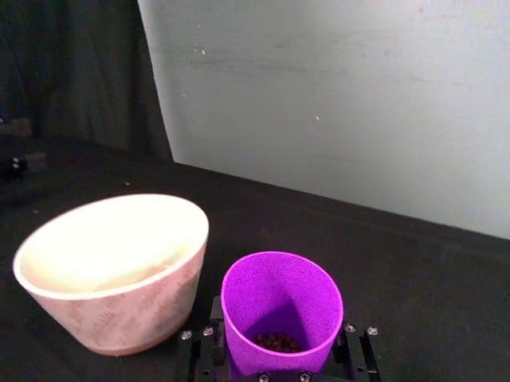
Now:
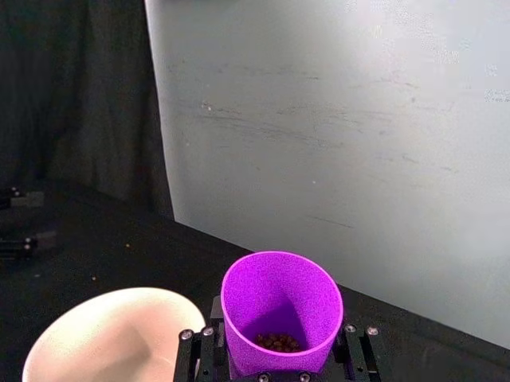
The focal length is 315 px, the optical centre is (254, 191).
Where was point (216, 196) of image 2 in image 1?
[217, 146]
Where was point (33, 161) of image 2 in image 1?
[26, 120]
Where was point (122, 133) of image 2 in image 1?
[114, 86]
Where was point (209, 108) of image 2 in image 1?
[202, 52]
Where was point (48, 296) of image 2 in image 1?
hidden
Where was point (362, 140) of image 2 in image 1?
[367, 64]
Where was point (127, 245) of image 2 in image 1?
[126, 183]
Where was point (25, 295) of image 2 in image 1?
[25, 230]
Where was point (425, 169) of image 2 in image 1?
[435, 87]
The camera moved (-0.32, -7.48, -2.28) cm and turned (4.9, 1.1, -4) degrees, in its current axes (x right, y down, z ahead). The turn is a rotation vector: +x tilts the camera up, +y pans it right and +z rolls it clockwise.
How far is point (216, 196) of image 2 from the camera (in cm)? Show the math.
In image 1: (217, 146)
Lens distortion: small
Without the rotation = (217, 146) rotated by (-4.9, -1.1, 4) degrees = (213, 170)
Shift in y = 170 - 196 = -26 px
Pixels from centre = 170 - 191 = -21 px
Depth = (focal length * move down - pixels from centre * move ahead) / shift = (315 * (-7.48) - (-21) * (-2.28)) / (-26) = (-2356.2 - 47.88) / (-26) = -2404.08 / (-26) = 92.5 cm
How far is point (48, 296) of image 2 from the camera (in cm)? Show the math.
In image 1: hidden, so can't triangulate
Estimated depth ~ 40.8 cm
